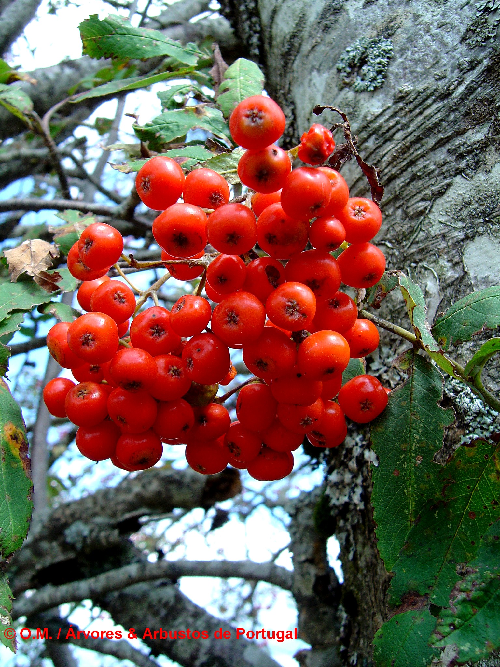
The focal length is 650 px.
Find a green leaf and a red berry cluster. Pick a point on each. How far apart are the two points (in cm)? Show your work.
Green leaf: pixel (407, 454), depth ~ 11.6 cm
Red berry cluster: pixel (241, 317), depth ~ 10.0 cm
Gap across the image ~ 3.8 cm
Depth gap = 11.6 - 10.0 = 1.6 cm
Total distance = sqrt(gap across the image**2 + depth gap**2) = sqrt(3.8**2 + 1.6**2) = 4.1 cm
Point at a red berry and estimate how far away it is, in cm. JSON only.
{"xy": [281, 233], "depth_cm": 10.1}
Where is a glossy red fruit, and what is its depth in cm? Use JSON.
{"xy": [314, 272], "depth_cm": 10.2}
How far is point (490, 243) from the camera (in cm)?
13.2
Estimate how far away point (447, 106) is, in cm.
14.6
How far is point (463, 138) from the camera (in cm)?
14.2
